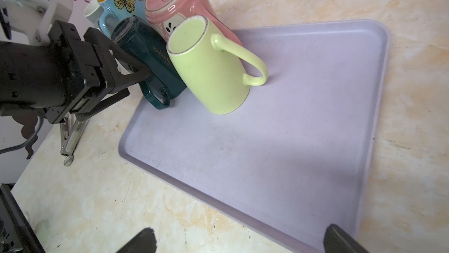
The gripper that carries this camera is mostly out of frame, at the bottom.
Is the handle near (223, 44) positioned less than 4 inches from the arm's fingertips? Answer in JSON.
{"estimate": false}
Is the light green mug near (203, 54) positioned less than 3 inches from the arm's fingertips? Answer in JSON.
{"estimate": false}
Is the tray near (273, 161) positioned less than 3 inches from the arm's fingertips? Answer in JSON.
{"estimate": false}
